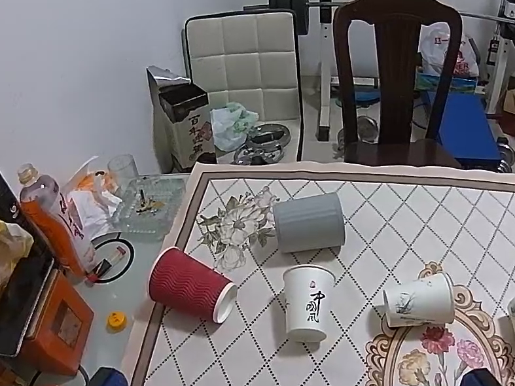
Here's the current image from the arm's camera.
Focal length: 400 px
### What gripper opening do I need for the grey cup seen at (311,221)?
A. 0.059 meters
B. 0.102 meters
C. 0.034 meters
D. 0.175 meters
B

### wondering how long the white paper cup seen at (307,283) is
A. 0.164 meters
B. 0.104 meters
B

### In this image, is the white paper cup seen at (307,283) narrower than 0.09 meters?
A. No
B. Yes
B

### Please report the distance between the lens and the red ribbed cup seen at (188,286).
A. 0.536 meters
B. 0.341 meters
A

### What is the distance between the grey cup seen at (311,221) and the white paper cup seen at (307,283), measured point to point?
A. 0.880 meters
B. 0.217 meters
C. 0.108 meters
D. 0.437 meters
C

